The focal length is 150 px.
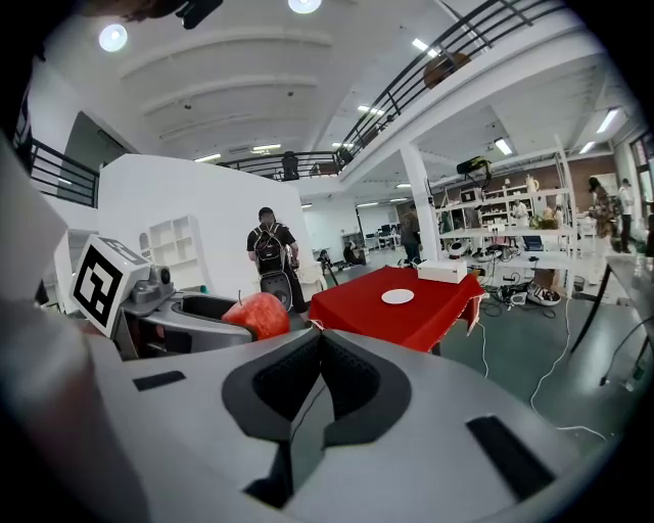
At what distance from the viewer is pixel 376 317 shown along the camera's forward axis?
0.594 meters

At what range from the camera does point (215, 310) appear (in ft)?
0.580

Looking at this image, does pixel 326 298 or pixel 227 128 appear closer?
pixel 326 298

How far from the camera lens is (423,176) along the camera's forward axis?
2.151 meters

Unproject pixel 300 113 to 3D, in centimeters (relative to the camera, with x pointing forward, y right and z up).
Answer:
(448.7, -91.9, 528.4)

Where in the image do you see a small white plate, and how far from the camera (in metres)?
(398, 297), 0.690 metres

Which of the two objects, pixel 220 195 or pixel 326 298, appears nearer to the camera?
pixel 326 298

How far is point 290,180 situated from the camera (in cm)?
410.1

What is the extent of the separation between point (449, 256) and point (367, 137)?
3267mm

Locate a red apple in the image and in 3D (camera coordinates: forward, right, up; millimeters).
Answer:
[258,317], at (151, -72, -65)

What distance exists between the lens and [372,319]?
0.589 metres

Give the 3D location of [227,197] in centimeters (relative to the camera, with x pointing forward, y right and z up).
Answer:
(211.4, -155.0, 92.6)

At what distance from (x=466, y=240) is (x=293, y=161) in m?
4.589

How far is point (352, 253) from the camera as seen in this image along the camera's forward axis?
5.087m

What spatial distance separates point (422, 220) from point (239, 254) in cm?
303.8

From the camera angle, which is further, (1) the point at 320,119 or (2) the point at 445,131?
(1) the point at 320,119

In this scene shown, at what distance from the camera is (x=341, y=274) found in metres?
4.333

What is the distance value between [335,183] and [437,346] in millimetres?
4402

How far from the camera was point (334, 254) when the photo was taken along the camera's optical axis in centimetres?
549.6
